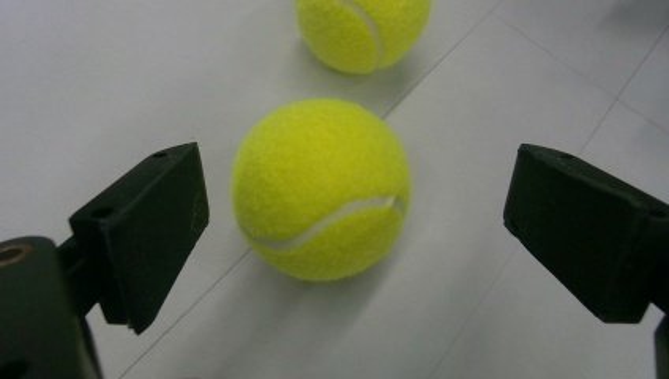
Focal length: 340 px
**Question:** is the camera less than 10 inches away from pixel [404, 81]
**Answer:** Yep

**Question:** I want to know how far pixel [328, 356] is from the camera. Give it in inches.
**Answer:** 5.5 inches

**Question:** How far back from the lens is pixel [160, 286]? Give it in inches.
**Answer:** 2.9 inches

**Question:** How far does pixel [235, 261] lie from the point of view of this shot? Give it in inches.
**Answer:** 5.9 inches

**Question:** Tell me the distance between pixel [231, 111] and pixel [404, 81]. Give it in inches.
**Answer:** 3.8 inches

**Question:** Could you tell me how far apart pixel [235, 261] and pixel [160, 286] really are? Give it in inches.
**Answer:** 3.0 inches

**Question:** Depth of pixel [56, 136] from the viewer? Give it in inches.
**Answer:** 6.4 inches

